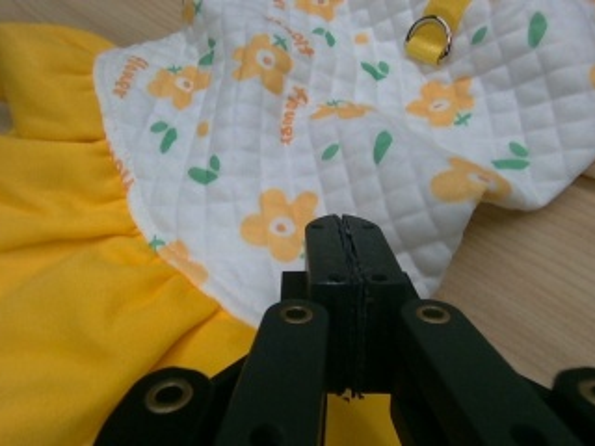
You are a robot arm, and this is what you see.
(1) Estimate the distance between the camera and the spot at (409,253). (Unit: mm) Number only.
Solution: 111
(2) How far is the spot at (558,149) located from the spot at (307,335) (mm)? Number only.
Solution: 133
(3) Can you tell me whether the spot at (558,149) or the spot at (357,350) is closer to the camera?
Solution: spot at (357,350)
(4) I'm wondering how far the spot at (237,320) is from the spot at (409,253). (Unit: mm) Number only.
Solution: 51
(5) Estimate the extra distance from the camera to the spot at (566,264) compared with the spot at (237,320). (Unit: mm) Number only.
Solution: 30
